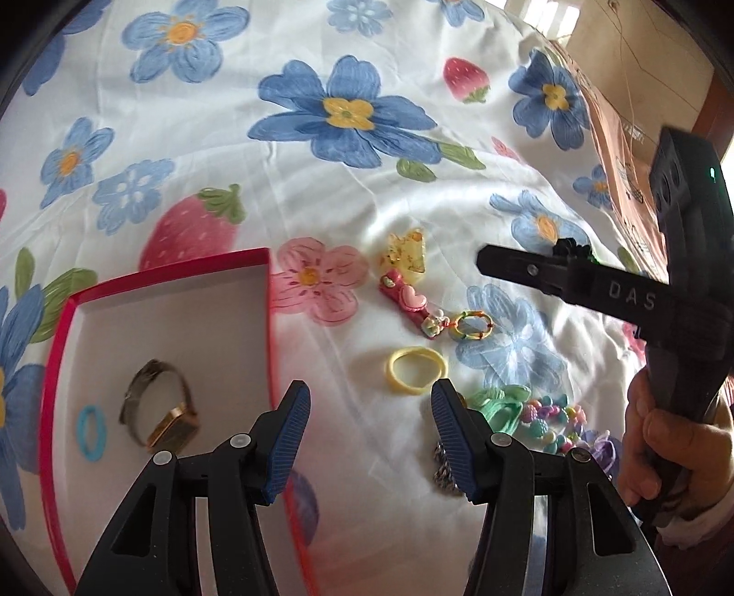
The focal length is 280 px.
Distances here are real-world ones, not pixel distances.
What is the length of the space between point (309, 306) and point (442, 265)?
114mm

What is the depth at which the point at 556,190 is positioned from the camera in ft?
1.601

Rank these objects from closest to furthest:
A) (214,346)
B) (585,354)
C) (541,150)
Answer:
(214,346)
(585,354)
(541,150)

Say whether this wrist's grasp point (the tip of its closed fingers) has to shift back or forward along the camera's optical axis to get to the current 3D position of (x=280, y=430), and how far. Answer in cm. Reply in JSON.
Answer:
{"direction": "back", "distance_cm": 4.9}

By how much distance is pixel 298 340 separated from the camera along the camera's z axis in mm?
180

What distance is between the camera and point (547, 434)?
0.520 ft

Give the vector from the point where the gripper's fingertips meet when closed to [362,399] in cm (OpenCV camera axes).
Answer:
(-0.5, 1.7, 3.5)

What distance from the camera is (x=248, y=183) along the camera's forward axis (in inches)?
9.52

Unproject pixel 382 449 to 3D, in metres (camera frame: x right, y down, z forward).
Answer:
(0.006, 0.078, 0.150)

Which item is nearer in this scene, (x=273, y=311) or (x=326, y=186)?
(x=273, y=311)

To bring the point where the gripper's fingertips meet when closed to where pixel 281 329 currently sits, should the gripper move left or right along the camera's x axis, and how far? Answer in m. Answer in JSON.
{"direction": "left", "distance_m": 0.060}

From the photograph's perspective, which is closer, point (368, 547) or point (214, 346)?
point (368, 547)

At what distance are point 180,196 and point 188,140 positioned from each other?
10.9 centimetres

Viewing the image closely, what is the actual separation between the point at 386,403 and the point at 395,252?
0.357ft

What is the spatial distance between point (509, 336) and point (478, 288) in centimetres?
4.9

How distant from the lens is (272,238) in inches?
8.52

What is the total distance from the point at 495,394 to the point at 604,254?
36.2 centimetres

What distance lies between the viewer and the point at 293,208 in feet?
0.765

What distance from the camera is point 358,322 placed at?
0.194m

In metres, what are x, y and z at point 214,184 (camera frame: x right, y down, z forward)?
(-0.162, -0.134, 0.237)

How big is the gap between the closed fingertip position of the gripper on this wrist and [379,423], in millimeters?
41

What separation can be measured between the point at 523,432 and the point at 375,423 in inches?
4.11

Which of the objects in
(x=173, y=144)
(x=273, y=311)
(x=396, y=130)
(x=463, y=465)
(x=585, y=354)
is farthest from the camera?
(x=396, y=130)

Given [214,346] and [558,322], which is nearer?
[214,346]

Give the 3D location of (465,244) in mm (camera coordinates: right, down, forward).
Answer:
(88, -65, 249)

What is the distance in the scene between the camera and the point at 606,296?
80 millimetres

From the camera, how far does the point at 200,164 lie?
0.803ft
